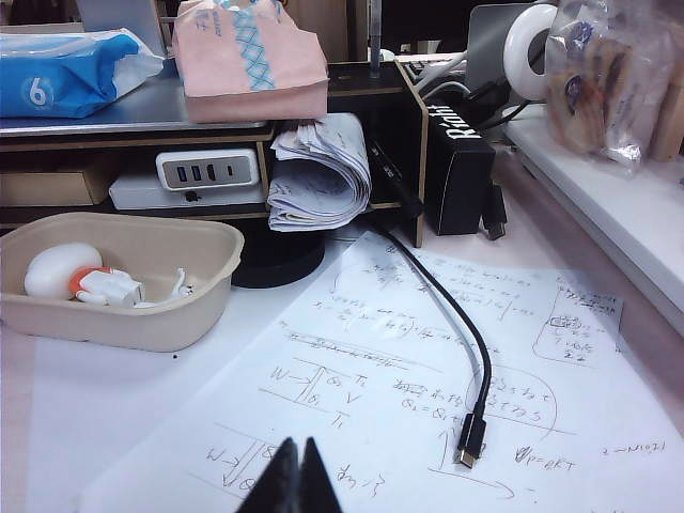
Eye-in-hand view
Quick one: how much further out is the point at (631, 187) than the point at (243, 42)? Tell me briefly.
0.056m behind.
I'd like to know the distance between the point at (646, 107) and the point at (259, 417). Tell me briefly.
Best guess: 0.422m.
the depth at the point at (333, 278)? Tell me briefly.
I'd estimate 0.398m.
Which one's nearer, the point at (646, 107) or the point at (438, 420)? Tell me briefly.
That's the point at (438, 420).
